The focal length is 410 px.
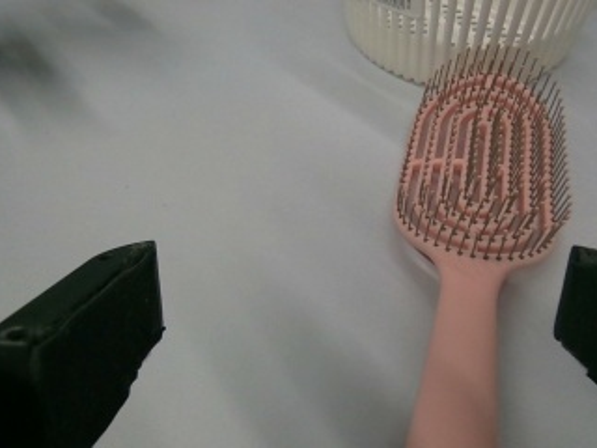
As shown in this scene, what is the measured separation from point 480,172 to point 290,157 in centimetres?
10.0

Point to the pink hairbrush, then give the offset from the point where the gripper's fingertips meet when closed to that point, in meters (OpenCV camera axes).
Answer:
[484, 198], offset (0.066, -0.017, 0.058)

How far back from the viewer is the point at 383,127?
23.0cm

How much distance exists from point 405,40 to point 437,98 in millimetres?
39

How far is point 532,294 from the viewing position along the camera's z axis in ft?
0.527

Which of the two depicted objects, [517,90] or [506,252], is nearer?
[506,252]

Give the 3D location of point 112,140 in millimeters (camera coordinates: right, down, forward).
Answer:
(-117, -52, 261)

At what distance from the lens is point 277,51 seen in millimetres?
292

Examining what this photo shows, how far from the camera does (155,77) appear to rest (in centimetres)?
29.6

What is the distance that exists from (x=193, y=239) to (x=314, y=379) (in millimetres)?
92

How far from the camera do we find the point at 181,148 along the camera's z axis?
0.247m

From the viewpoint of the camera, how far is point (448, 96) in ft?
0.700

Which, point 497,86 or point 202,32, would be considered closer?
point 497,86

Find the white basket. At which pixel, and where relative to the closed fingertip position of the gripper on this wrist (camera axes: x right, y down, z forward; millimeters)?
[467, 28], offset (72, -105, 88)

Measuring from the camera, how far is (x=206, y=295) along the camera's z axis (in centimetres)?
18.5

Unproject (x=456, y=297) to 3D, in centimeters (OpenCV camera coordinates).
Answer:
(5.8, 2.7, 14.6)

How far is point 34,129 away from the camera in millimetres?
280

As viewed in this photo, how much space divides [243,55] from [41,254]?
0.186 m

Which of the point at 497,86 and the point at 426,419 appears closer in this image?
the point at 426,419
